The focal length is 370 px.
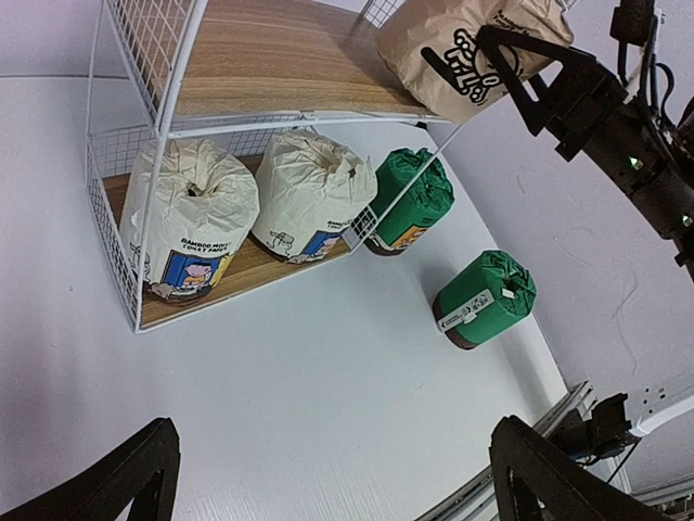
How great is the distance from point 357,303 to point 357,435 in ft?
0.556

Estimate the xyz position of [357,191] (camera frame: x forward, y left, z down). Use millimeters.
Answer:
(375, -21, -64)

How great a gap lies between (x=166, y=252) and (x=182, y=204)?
0.139ft

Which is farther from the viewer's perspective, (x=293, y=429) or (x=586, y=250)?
(x=586, y=250)

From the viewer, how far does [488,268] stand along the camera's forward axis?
468mm

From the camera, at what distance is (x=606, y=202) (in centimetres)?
58.0

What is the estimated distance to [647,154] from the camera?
184mm

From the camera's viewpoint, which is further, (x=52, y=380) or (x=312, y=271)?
(x=312, y=271)

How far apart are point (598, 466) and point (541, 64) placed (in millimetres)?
743

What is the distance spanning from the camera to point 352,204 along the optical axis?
373 mm

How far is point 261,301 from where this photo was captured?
40.7cm

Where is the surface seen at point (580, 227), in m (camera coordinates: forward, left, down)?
(0.629, -0.489, -0.054)

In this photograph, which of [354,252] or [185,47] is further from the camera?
[354,252]

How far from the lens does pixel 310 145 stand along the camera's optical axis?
37.7cm

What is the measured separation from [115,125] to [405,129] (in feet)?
2.044

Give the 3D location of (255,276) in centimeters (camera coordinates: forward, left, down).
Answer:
(40.7, 9.1, 2.5)

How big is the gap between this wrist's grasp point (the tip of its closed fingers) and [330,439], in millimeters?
296

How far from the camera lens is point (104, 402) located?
0.266 metres

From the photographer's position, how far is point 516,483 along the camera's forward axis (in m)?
0.078

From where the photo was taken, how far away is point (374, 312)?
0.479 m

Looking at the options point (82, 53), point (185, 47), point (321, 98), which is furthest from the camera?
point (82, 53)

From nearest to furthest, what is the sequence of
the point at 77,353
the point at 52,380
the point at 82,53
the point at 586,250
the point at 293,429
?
the point at 52,380 < the point at 77,353 < the point at 293,429 < the point at 82,53 < the point at 586,250

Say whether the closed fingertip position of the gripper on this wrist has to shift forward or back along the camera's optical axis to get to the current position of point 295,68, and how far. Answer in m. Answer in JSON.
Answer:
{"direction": "forward", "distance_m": 0.129}

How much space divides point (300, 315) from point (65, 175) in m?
0.335

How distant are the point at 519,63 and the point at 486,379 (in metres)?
0.455

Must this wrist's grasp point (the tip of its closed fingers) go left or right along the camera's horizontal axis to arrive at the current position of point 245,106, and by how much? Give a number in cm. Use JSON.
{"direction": "left", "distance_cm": 4.8}

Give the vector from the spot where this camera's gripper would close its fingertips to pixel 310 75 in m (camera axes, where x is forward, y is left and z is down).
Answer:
(0.134, 0.017, -0.172)
